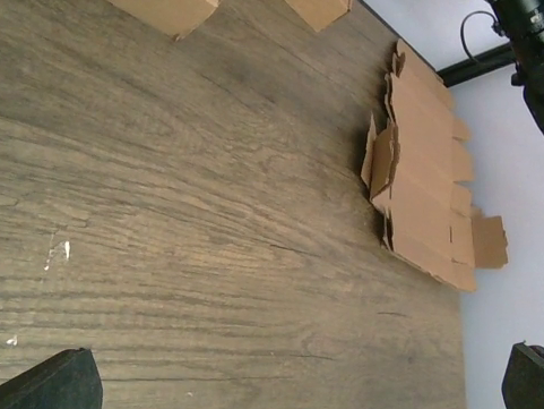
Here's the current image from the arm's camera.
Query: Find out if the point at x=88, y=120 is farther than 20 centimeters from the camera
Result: yes
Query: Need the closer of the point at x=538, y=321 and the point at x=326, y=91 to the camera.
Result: the point at x=326, y=91
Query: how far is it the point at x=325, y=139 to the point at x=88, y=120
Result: 28.1 centimeters
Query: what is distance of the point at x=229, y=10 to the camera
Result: 46.1 centimeters
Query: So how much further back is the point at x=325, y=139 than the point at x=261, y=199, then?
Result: 9.3 centimeters
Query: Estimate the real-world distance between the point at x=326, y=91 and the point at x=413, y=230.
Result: 22.9 centimeters
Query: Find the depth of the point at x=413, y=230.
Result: 61.4 centimeters
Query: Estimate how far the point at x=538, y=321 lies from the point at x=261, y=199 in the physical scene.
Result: 50.8 centimeters
